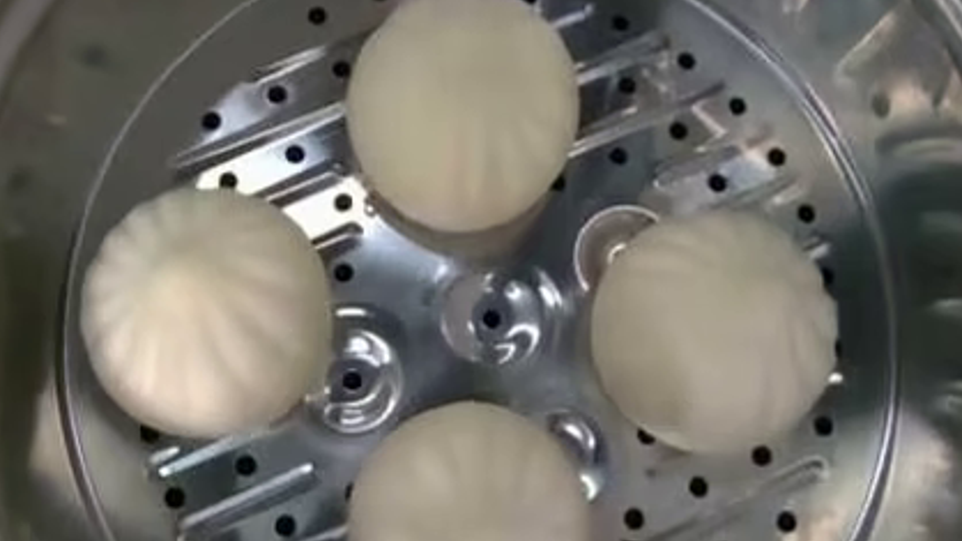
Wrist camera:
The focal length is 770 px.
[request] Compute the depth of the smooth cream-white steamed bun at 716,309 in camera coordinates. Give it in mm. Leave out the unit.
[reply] 219
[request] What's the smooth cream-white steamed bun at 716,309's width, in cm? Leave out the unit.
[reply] 7.2
